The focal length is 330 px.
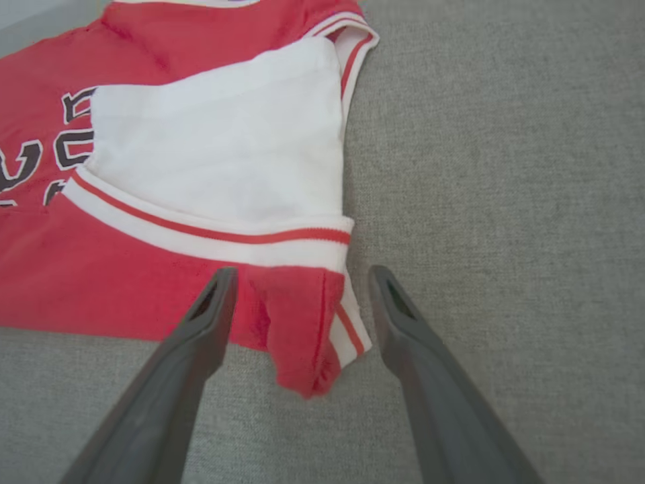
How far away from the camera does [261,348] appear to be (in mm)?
127

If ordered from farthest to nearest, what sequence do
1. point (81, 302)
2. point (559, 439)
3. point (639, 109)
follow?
1. point (81, 302)
2. point (639, 109)
3. point (559, 439)

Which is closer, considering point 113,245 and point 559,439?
point 559,439

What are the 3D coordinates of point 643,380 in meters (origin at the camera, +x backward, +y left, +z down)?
(-0.104, -0.103, 0.044)

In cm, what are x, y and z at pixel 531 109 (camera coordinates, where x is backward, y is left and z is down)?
(-13.6, -8.6, -5.5)

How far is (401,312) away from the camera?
0.289 ft

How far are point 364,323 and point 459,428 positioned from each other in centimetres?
6.5

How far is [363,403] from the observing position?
0.395 feet

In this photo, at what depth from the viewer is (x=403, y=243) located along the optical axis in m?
0.130

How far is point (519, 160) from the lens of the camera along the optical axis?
13.0 centimetres

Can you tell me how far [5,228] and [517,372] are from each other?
0.828 ft

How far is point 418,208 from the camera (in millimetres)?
133

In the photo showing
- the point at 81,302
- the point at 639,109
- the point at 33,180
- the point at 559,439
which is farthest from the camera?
the point at 33,180

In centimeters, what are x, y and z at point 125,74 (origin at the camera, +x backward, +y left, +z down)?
(-19.8, 12.3, -10.5)

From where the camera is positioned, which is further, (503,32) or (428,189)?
(503,32)

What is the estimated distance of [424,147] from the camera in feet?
0.459

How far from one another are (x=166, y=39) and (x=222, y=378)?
18.9cm

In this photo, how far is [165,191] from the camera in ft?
0.476

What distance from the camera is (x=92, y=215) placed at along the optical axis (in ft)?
0.493

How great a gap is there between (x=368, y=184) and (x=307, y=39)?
8.1 cm

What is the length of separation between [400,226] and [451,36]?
0.103 metres

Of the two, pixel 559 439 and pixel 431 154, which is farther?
pixel 431 154
